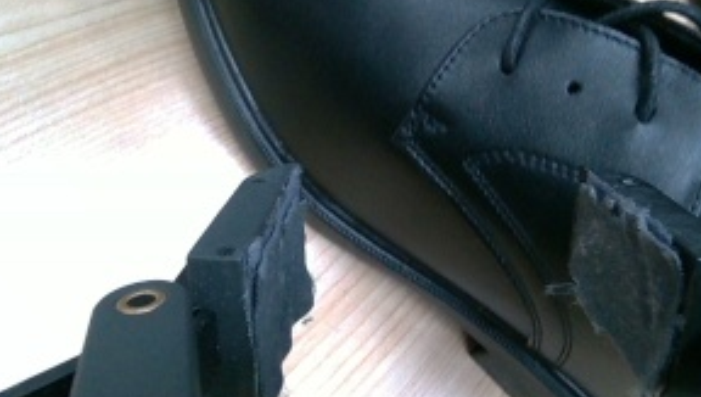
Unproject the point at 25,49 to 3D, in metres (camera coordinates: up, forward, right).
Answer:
(0.047, 0.173, -0.102)

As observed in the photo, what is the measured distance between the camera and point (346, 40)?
150 mm

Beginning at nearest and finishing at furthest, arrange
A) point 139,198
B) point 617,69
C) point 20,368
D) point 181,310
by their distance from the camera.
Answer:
point 181,310 → point 617,69 → point 20,368 → point 139,198

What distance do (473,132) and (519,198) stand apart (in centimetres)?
2.0

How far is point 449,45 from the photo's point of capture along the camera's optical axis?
0.14 metres

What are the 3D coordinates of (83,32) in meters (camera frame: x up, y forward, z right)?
(0.055, 0.180, -0.088)

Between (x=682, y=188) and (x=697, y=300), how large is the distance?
0.184 ft

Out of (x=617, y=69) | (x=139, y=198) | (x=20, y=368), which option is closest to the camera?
(x=617, y=69)

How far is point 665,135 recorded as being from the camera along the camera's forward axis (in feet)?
0.38

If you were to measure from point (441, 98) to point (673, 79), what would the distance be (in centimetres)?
5.5

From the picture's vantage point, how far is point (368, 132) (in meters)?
0.15

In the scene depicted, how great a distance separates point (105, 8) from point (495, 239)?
15.0 cm

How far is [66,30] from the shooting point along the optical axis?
179 millimetres

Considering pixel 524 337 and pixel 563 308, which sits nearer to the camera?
pixel 563 308

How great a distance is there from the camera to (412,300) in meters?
0.19

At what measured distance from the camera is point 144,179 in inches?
6.79

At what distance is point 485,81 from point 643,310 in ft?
0.23

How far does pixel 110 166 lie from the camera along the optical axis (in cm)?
17.0

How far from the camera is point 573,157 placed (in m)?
0.12

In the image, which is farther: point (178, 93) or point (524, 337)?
point (178, 93)

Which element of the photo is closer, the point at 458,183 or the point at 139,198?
the point at 458,183

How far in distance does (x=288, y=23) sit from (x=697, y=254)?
12.7 centimetres

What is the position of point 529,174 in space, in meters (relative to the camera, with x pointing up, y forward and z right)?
(0.006, 0.126, 0.044)
